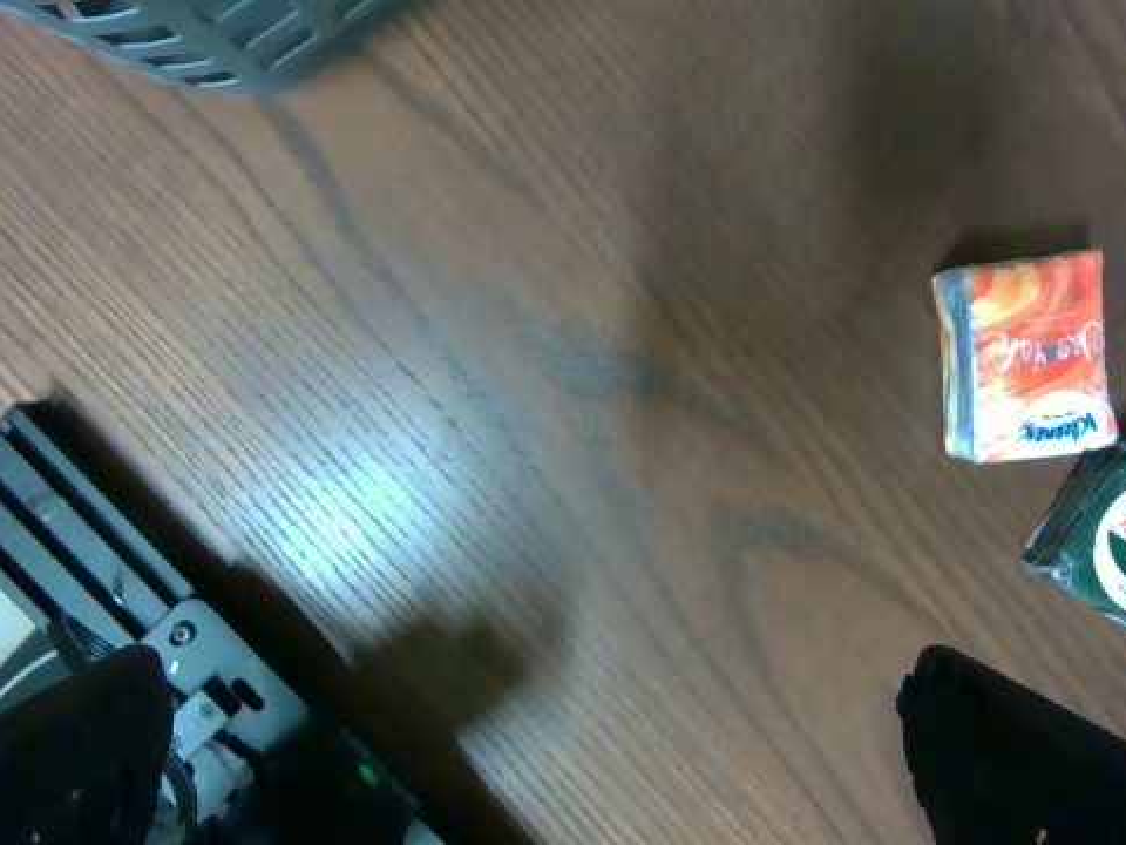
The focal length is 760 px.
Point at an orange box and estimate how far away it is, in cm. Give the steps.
Location: (1021, 308)
Edge pixels: (1016, 265), (1033, 456)
Apparent span = sqrt((1033 - 1016)^2 + (456 - 265)^2) = 192 px
Physical span ≈ 7.0 cm
Depth = focal length * physical span / apparent span = 760 * 7.0 / 192 = 27.7 cm
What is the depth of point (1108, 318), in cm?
30.1
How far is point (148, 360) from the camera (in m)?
0.319
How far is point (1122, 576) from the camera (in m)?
0.284
